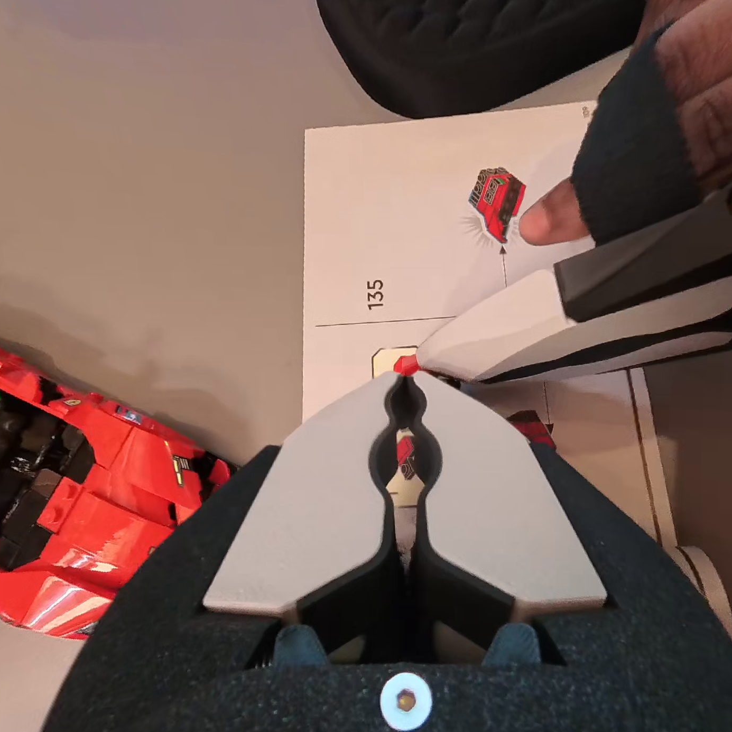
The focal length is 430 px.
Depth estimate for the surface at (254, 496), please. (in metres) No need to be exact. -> The camera is 0.08 metres from the surface at (254, 496).
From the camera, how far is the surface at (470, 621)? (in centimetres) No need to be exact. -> Around 7 centimetres.
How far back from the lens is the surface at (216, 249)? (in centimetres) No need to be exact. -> I'd estimate 19 centimetres.
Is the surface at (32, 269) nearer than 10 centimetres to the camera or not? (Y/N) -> N.
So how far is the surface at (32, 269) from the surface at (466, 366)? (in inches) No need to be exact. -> It's about 8 inches.
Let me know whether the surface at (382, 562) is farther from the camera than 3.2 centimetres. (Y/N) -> Y.
